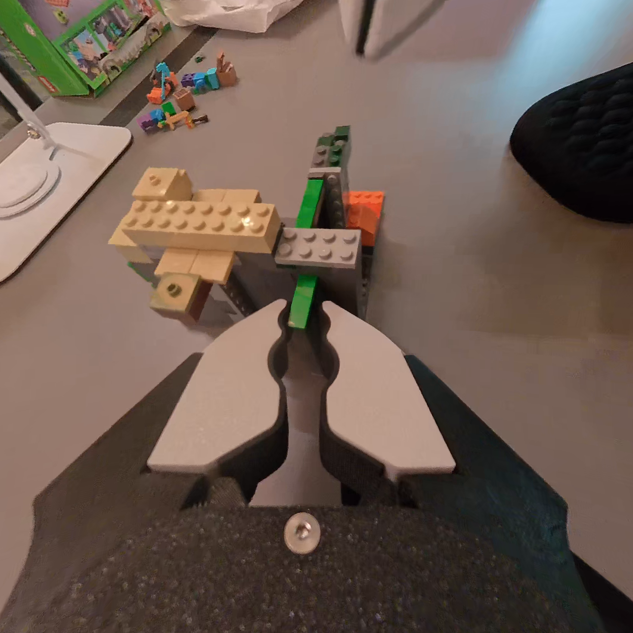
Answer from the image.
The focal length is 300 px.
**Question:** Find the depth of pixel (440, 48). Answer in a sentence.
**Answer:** Pixel (440, 48) has a depth from the camera of 0.32 metres.

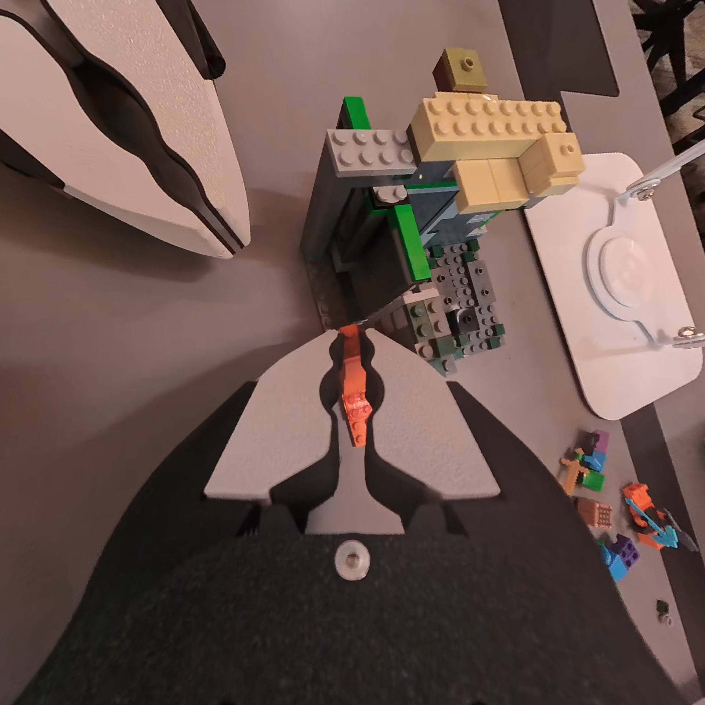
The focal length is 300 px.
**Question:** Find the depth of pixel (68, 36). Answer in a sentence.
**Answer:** Pixel (68, 36) has a depth from the camera of 0.09 metres.

